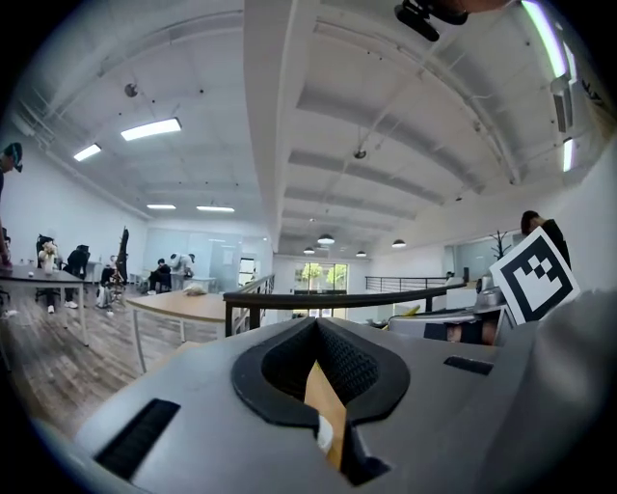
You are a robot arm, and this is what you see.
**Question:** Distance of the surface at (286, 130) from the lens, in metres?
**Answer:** 2.40 metres

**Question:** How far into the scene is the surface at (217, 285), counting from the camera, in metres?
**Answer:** 4.50 metres

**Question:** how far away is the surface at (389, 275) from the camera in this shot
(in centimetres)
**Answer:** 614 centimetres

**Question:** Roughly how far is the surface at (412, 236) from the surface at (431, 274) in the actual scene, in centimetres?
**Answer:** 174 centimetres

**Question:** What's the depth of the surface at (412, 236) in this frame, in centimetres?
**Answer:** 543 centimetres

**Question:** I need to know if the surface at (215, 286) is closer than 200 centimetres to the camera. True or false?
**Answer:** False

